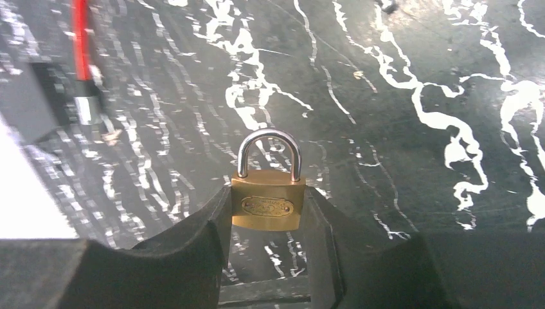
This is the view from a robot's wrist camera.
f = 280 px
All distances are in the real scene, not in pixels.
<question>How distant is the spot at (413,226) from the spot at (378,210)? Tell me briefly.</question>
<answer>The distance is about 30mm.</answer>
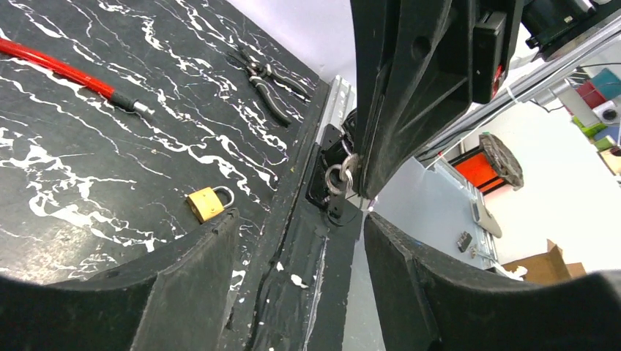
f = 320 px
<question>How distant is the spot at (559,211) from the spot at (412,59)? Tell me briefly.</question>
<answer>The distance is about 2674mm.</answer>
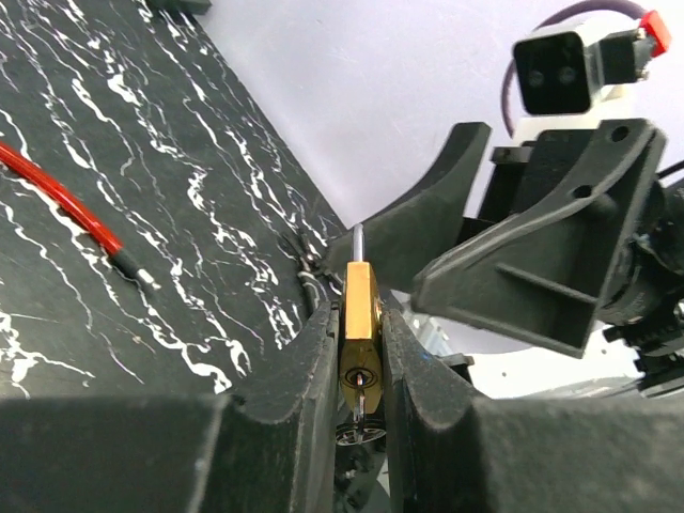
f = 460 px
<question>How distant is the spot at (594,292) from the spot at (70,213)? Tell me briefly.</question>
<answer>The distance is about 420mm.</answer>
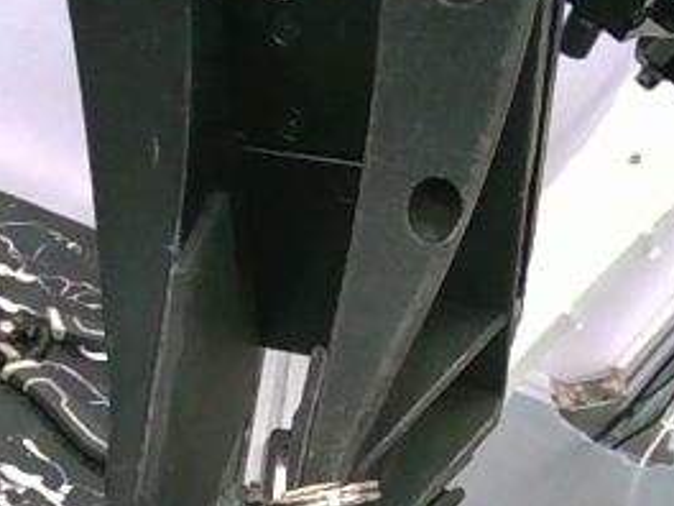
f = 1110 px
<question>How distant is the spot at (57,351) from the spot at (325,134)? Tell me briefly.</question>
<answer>The distance is about 524mm.</answer>
